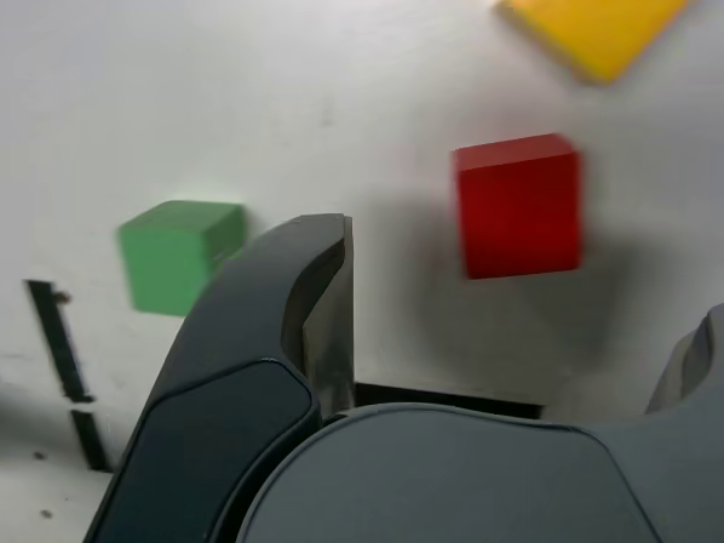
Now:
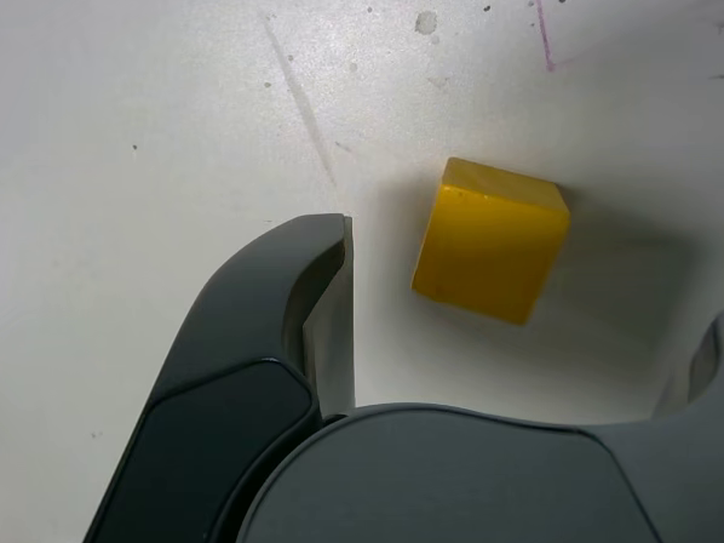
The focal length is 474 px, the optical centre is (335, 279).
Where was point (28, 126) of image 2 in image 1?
out of view
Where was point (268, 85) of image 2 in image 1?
out of view
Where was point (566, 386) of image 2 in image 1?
[593, 212]
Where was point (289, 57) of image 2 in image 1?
out of view
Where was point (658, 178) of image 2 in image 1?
out of view
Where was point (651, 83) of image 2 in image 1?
out of view
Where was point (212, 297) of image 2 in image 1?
on the gripper
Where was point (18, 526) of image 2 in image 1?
out of view
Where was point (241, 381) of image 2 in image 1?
on the gripper
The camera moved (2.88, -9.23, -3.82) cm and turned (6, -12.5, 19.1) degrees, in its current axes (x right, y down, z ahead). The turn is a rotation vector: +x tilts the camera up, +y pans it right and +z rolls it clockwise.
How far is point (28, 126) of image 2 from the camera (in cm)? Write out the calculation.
In image 1: out of view, so can't triangulate
Depth by eye ≈ 22.0 cm
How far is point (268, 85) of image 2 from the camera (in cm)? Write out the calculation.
In image 1: out of view, so can't triangulate
Depth by eye ≈ 17.9 cm
